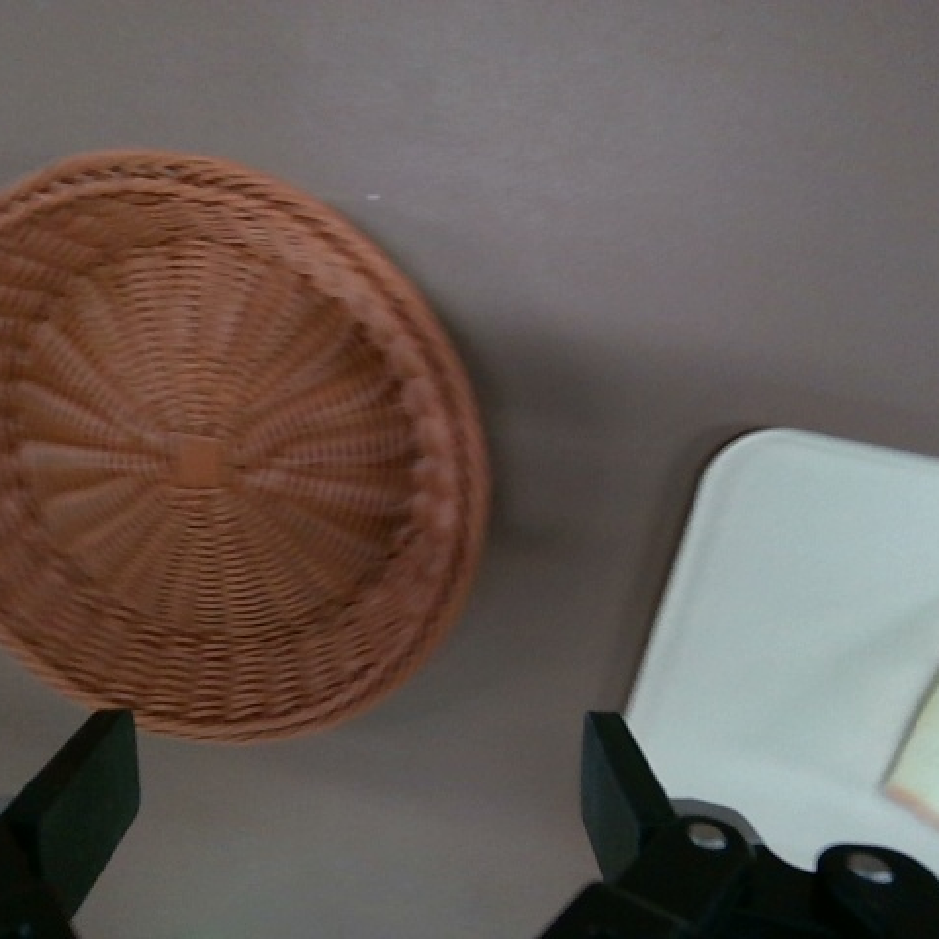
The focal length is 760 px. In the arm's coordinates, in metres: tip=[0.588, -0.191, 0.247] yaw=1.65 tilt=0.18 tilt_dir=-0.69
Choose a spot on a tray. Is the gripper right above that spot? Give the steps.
Tray: at (789, 626)
Spot straight below the gripper: (444, 471)
Offset right in the image ≈ 0.179 m
Offset up in the image ≈ -0.096 m
Image right, in the arm's axes = (cos(yaw), sin(yaw)) = (cos(1.65), sin(1.65)) = (-0.079, 0.997)
Image up, in the arm's axes = (-sin(yaw), cos(yaw)) = (-0.997, -0.079)
Move = offset right * image right + offset up * image up = 0.179 * (-0.079, 0.997) + (-0.096) * (-0.997, -0.079) = (0.082, 0.186) m
Goal = tip + move = (0.588, -0.191) + (0.082, 0.186) = (0.670, -0.005) m
Distance to move = sqrt(0.082^2 + 0.186^2) = 0.203 m
Lined up (within 0.02 m)? 0.203 >= 0.02, so no
